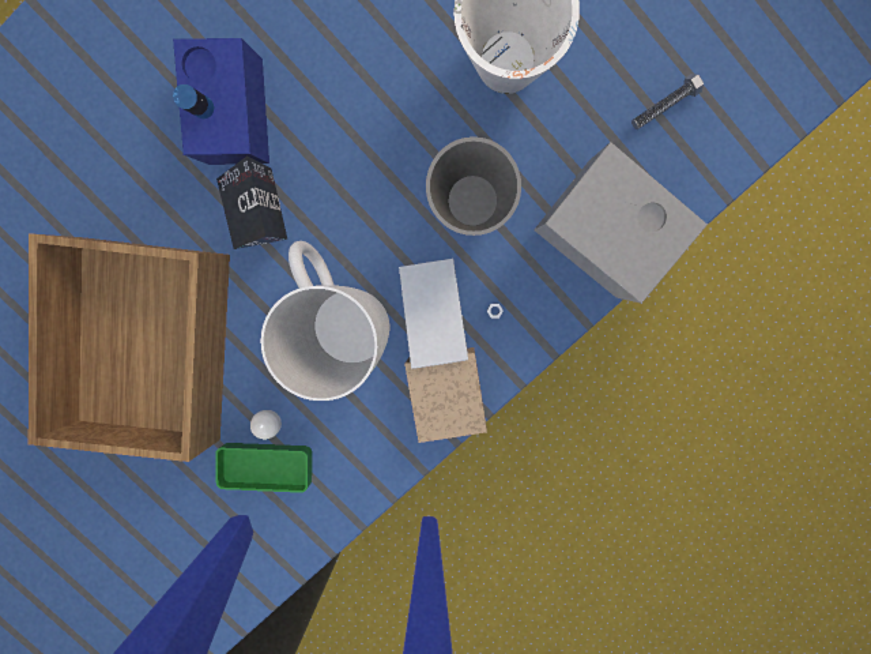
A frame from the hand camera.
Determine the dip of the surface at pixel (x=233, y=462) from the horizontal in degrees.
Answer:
0
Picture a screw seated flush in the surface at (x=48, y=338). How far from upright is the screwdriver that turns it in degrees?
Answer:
90
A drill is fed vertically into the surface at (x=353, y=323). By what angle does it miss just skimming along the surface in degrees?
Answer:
90
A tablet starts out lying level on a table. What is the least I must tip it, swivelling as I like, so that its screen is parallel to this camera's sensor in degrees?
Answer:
8
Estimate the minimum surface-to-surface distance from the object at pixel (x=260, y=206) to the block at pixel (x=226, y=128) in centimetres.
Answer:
0.4
